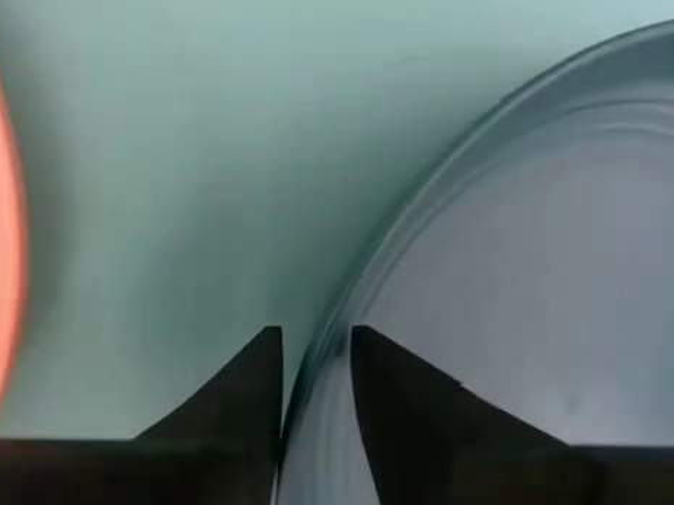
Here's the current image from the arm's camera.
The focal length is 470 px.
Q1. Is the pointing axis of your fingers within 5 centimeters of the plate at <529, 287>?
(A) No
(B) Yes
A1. A

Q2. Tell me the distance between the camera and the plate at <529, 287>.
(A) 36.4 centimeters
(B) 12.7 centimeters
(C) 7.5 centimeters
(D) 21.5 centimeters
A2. B

